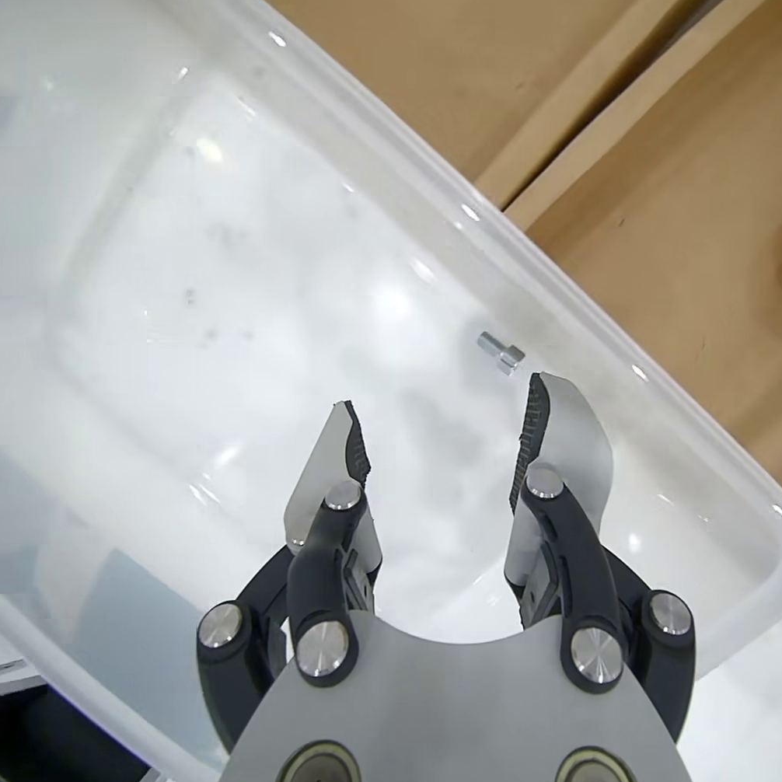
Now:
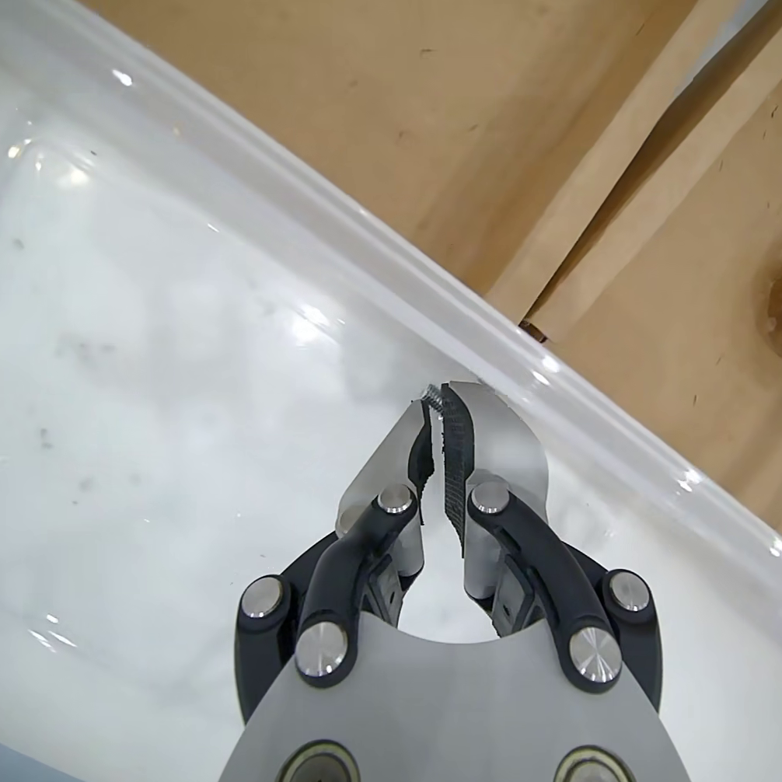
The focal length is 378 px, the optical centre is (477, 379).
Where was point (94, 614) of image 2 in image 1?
[197, 442]
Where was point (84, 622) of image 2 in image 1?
[189, 448]
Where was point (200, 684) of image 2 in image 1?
[262, 513]
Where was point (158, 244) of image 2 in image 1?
[281, 169]
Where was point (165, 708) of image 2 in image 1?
[233, 529]
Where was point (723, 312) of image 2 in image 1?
[743, 261]
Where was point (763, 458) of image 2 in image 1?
[778, 414]
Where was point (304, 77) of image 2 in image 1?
[394, 46]
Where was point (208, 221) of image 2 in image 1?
[317, 154]
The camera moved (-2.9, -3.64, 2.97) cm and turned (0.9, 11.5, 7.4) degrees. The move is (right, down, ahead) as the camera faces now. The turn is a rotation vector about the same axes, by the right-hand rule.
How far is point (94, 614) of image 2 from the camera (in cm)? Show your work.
In image 1: (197, 442)
Lens distortion: too large to triangulate
Estimated depth ≈ 13.6 cm
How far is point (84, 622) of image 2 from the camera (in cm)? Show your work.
In image 1: (189, 448)
Lens distortion: too large to triangulate
Estimated depth ≈ 13.6 cm
